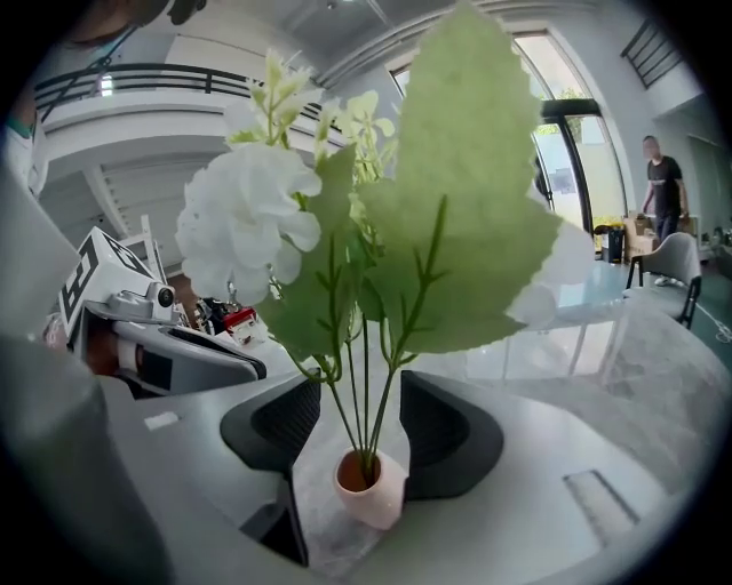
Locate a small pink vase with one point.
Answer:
[368, 486]

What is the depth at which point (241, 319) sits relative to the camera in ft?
9.820
